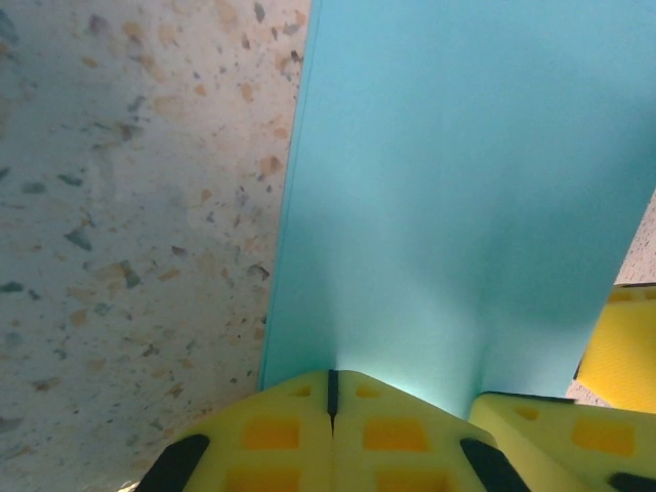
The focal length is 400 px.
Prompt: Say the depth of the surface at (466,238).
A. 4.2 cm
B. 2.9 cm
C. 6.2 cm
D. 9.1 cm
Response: D.

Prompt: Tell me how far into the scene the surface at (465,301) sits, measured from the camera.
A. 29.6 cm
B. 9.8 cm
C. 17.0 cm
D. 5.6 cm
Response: B.

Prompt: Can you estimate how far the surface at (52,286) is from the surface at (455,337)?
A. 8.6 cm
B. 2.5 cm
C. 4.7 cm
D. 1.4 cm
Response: A.

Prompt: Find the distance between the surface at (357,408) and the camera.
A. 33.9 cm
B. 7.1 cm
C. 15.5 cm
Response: B.

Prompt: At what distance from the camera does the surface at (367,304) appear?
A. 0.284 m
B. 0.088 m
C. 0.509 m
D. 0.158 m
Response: B.

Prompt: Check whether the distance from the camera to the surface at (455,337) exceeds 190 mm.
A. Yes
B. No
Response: B.

